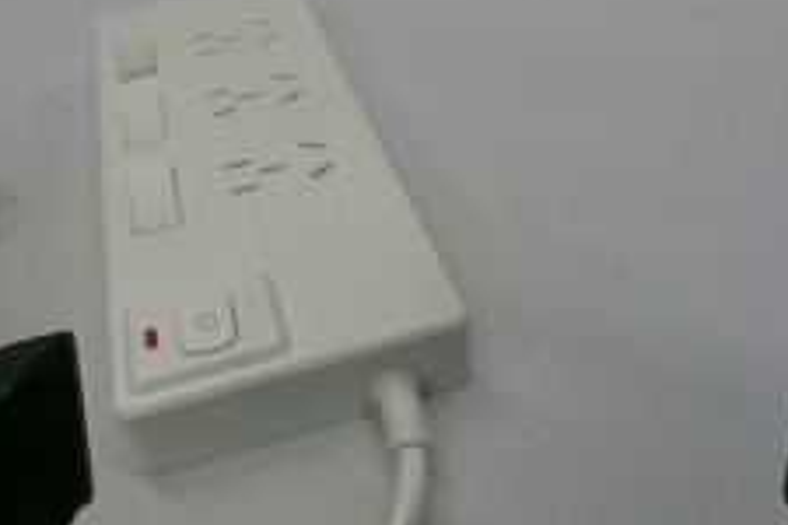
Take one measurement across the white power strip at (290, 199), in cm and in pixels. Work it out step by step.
Actual span: about 8.2 cm
Edge pixels: (109, 250), (389, 172)
Span in pixels = sqrt((389 - 109)^2 + (250 - 172)^2) = 291 px
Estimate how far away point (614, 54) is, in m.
0.299
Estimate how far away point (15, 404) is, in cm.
8.0
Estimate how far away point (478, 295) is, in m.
0.218
